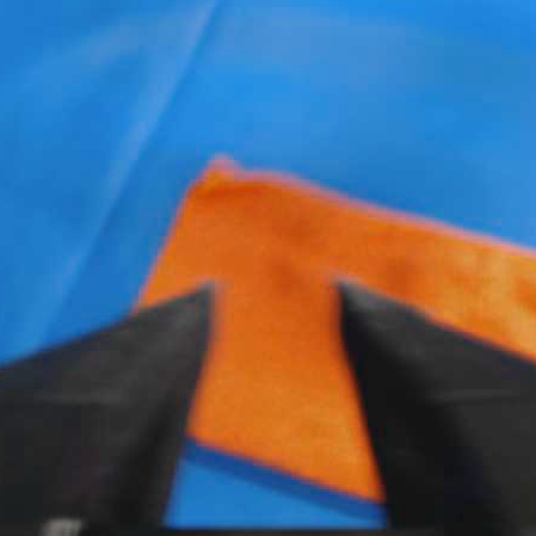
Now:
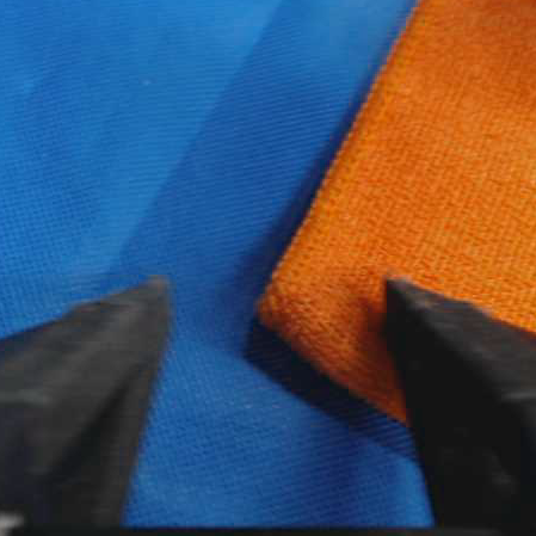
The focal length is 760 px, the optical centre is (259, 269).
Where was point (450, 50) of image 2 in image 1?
[191, 250]
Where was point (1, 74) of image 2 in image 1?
out of view
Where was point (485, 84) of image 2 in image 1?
[211, 264]
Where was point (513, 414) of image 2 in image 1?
on the gripper
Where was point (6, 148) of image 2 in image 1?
out of view
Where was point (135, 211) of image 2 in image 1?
hidden
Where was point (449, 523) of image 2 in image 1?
on the gripper
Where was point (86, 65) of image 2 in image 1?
out of view
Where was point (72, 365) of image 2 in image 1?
on the gripper
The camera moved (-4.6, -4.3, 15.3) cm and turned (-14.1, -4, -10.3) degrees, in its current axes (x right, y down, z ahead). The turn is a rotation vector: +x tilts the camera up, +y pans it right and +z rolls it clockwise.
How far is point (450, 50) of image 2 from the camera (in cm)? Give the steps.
Same point in image 1: (191, 250)
Lens distortion: small
Without the rotation = (191, 250) rotated by (14.1, 4, 10.3) degrees = (265, 52)
Shift in x = 265 - 450 = -185 px
Pixels from centre = 265 - 259 = 6 px
Depth = (focal length × move right - pixels from centre × move ahead) / shift = (760 × (-4.6) - 6 × 15.3) / (-185) = (-3496 - 91.8) / (-185) = -3587.8 / (-185) = 19.4 cm
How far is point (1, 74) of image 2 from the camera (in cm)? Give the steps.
Same point in image 1: out of view, so can't triangulate
Depth by eye ≈ 18.0 cm
